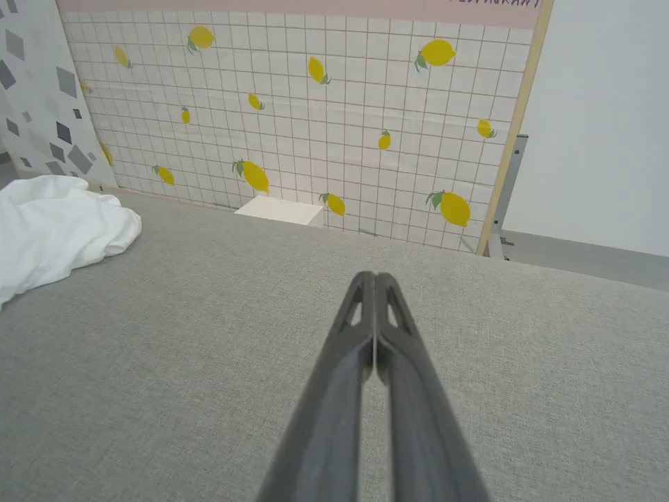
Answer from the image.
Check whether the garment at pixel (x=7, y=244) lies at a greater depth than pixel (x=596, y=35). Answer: No.
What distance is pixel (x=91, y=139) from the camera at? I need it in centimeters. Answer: 119.8 centimeters.
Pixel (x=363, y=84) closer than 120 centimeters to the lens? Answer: Yes.
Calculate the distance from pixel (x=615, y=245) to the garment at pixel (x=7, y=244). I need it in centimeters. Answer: 131.0 centimeters.
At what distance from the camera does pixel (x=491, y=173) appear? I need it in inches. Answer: 31.7 inches.
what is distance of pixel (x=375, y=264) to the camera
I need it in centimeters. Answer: 38.4 centimeters.
